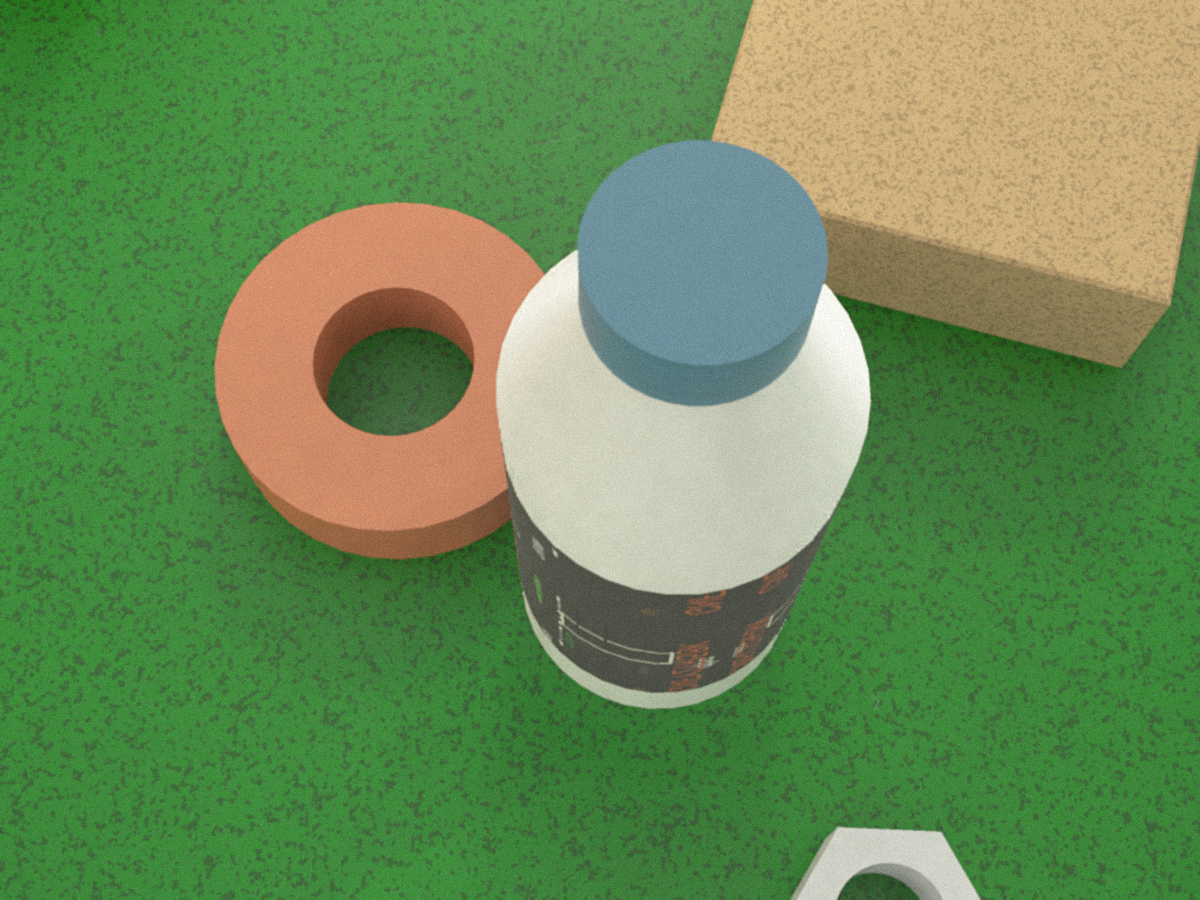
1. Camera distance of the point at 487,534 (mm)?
Approximately 331 mm.
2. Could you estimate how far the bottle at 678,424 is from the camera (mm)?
Approximately 209 mm.
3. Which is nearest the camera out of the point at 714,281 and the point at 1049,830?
The point at 714,281.
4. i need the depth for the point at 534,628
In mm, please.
Approximately 321 mm.
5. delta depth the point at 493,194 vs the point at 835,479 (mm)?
Approximately 129 mm.
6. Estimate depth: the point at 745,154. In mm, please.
Approximately 201 mm.
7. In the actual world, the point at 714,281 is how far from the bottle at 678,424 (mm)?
Approximately 22 mm.
